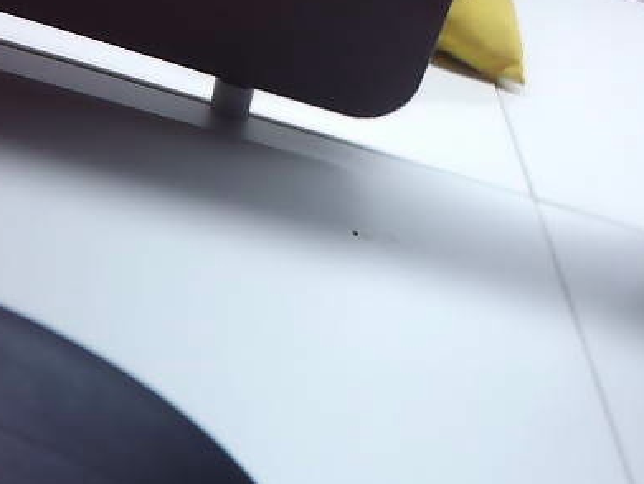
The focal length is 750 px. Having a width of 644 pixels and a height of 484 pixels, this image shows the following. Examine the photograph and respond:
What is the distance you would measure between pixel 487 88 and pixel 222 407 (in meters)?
0.443

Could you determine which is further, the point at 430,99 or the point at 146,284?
the point at 430,99

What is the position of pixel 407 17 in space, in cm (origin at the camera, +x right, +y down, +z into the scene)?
(4.6, -12.1, 41.3)

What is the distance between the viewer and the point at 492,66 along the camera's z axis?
2.082ft

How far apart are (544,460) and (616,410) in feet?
0.198

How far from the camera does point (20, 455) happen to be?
71mm

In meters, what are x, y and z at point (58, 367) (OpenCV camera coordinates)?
(-0.028, 0.013, 0.081)

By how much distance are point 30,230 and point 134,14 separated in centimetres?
15.2

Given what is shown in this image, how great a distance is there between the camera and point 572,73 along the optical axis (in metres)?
0.735

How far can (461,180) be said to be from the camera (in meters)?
0.482

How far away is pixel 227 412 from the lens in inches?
10.77

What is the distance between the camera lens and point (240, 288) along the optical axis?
333 millimetres

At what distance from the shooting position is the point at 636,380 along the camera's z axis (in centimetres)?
35.8

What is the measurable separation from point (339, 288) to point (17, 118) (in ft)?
0.621

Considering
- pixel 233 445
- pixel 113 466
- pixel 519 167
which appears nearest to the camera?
pixel 113 466

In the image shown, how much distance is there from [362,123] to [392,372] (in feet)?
0.773

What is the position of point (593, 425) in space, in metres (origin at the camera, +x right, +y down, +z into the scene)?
(0.120, 0.081, 0.322)

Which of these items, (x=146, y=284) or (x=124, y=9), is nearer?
(x=146, y=284)

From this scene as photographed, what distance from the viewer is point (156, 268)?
32.9 centimetres

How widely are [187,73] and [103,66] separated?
5.0 centimetres

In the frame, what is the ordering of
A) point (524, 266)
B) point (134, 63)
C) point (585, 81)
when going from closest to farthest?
point (524, 266), point (134, 63), point (585, 81)

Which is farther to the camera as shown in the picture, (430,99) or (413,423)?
(430,99)

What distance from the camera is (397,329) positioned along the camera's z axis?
1.114 ft
